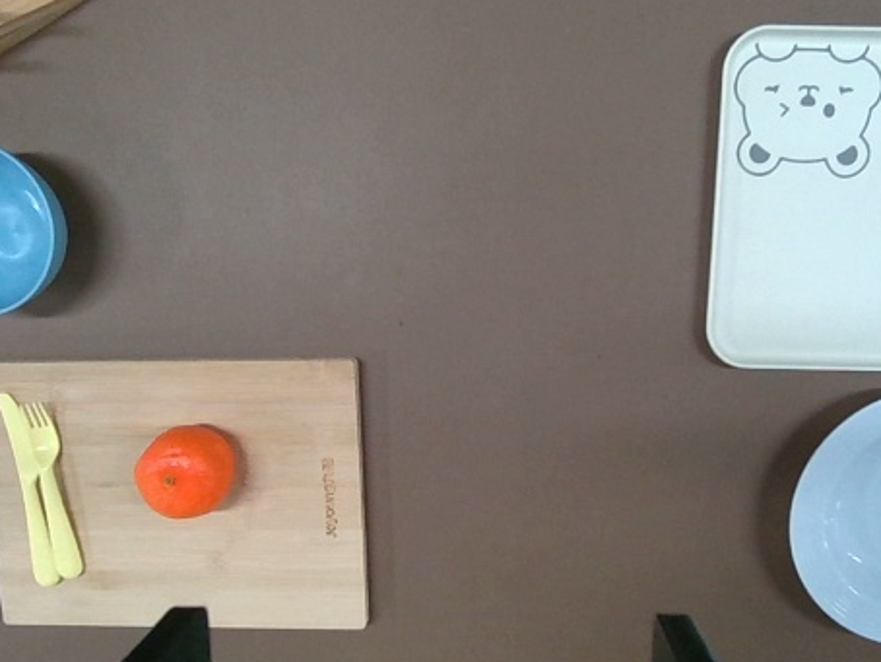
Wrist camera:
(1) What's the depth of the wooden cutting board in this frame?
[a] 0.652 m
[b] 1.274 m
[c] 4.864 m
[d] 2.490 m
Solution: [a]
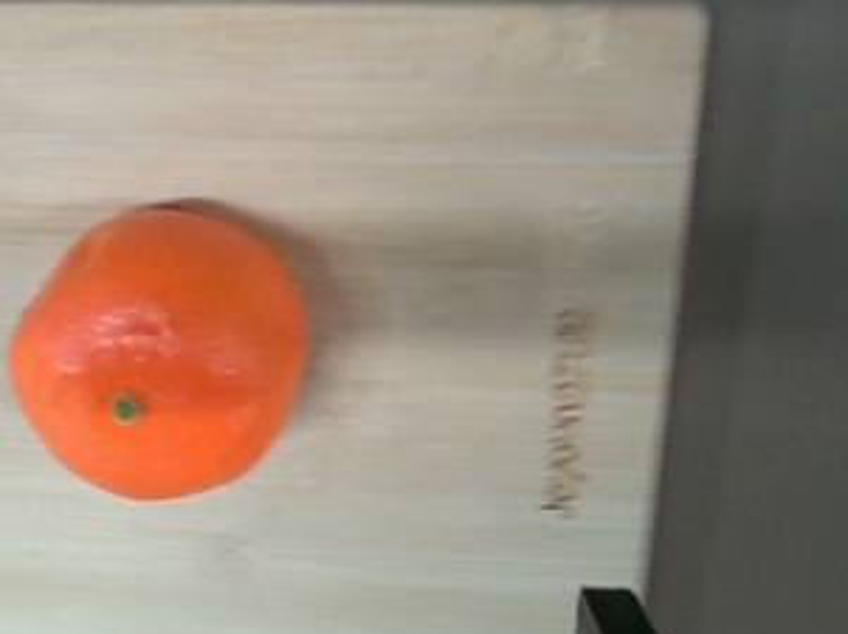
(2) What's the depth of the orange at <156, 356> in this frame?
[a] 0.467 m
[b] 0.260 m
Solution: [b]
